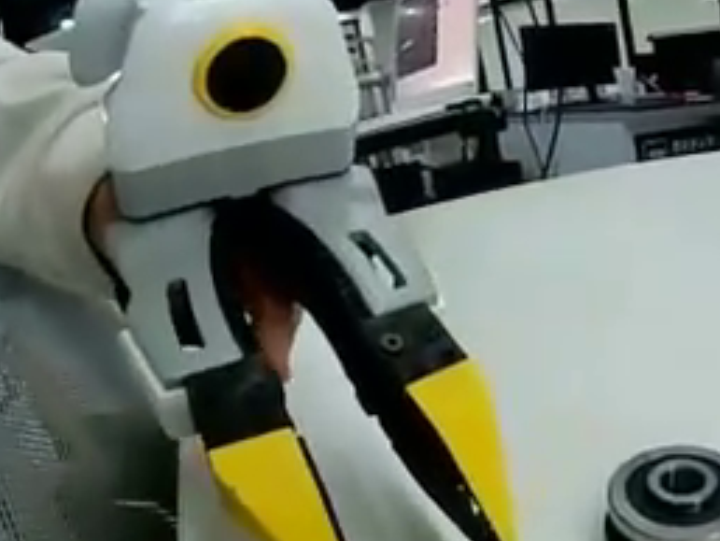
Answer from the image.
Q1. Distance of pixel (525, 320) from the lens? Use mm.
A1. 311 mm.

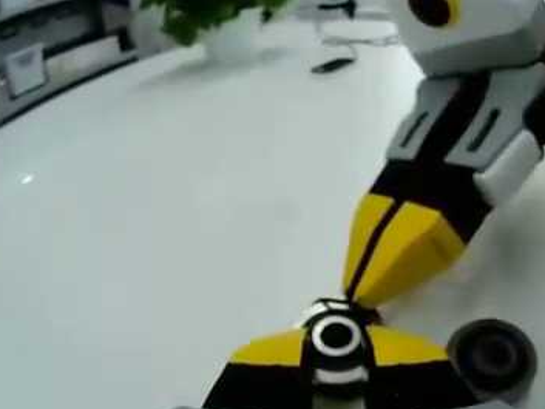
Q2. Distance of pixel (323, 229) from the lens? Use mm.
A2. 208 mm.

